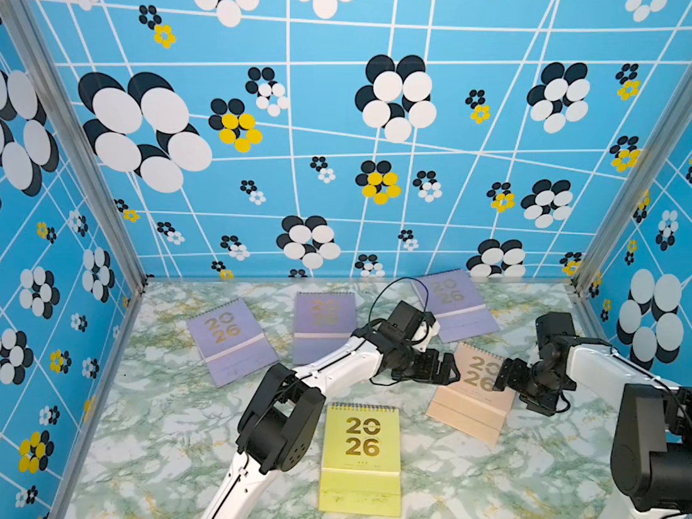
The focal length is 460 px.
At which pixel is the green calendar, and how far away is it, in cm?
(361, 460), 89.6 cm
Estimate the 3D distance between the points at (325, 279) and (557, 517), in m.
0.754
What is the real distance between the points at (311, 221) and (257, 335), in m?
0.310
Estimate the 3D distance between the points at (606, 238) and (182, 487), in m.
1.110
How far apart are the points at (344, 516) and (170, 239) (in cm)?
77.8
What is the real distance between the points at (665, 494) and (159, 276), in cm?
116.5
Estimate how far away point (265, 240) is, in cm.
117.6
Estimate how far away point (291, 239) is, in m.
1.175
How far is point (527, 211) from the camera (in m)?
1.105
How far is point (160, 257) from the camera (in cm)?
121.6
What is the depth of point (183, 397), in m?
1.015
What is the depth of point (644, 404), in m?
0.514
